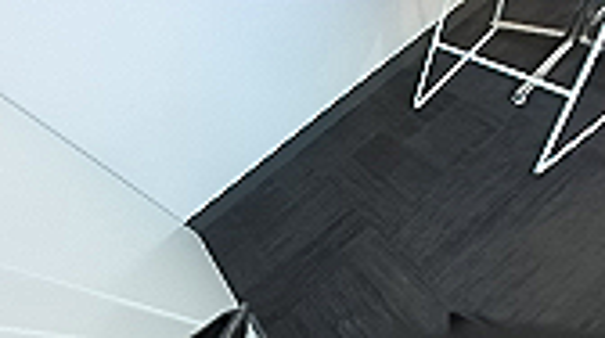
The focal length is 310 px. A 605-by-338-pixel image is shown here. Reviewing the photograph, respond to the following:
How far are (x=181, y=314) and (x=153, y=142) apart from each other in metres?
0.547

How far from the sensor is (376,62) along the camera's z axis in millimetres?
1408

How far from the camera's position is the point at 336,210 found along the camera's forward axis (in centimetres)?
121.0

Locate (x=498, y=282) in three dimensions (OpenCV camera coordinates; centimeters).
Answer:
(60.6, 32.7, 92.4)

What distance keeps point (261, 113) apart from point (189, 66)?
1.080 ft

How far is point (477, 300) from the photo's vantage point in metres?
0.915

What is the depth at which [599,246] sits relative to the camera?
0.896 meters

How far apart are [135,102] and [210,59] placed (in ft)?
0.867

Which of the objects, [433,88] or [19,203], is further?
[433,88]

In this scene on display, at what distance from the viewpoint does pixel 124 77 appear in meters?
0.884

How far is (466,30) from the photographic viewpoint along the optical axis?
1.508 meters

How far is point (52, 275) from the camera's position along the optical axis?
62.3cm

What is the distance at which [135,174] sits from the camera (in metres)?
1.065

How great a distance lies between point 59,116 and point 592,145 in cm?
166.6

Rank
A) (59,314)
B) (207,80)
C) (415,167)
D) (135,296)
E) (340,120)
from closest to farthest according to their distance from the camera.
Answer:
(59,314) < (135,296) < (207,80) < (415,167) < (340,120)

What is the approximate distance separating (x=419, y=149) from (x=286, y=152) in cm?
54.9

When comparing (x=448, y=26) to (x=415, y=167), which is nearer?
(x=415, y=167)

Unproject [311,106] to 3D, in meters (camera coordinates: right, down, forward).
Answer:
(0.075, -0.279, 1.331)

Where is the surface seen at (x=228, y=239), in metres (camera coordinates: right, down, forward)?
(-0.266, 0.275, 1.283)

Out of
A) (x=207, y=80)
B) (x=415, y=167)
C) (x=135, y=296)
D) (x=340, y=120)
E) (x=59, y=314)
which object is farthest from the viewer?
(x=340, y=120)

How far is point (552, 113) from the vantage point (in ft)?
3.830

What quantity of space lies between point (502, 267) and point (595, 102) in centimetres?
73.0

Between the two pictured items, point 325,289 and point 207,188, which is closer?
point 325,289
